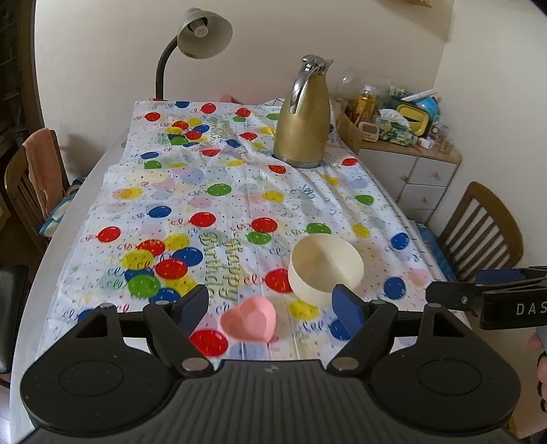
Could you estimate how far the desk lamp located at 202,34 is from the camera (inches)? 19.3 in.
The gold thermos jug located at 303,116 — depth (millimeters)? 556 mm.
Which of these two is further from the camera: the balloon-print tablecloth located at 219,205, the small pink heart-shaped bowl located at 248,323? The balloon-print tablecloth.
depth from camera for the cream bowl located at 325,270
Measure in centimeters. 41.1 cm.
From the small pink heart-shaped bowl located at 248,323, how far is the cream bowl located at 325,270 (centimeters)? 15.8 cm.
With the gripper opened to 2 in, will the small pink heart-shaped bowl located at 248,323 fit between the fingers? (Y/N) N.
